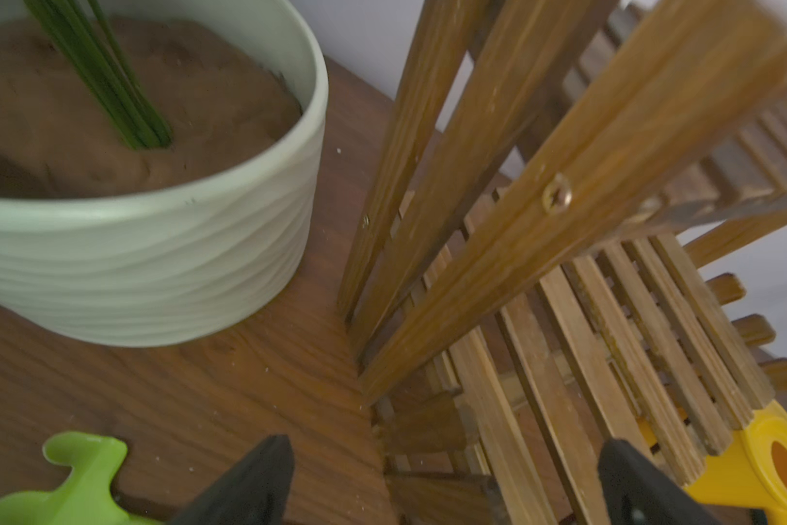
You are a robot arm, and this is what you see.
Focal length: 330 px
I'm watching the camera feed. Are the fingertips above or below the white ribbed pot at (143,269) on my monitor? below
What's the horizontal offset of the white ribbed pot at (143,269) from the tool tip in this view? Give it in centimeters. left 14.2
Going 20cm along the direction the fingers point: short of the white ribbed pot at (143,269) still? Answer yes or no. no
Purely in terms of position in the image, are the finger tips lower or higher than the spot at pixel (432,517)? higher
